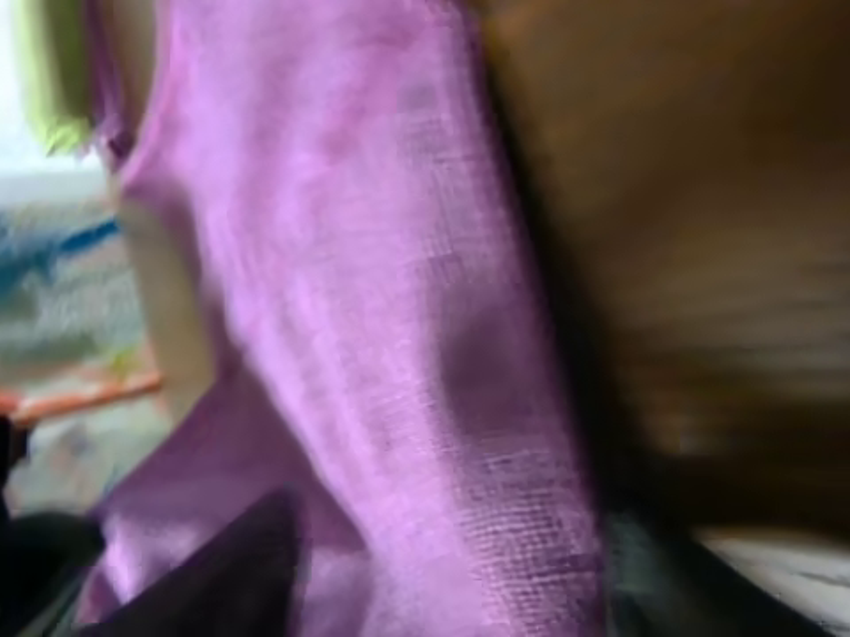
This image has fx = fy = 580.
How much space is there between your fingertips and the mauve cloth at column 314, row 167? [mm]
105 millimeters.

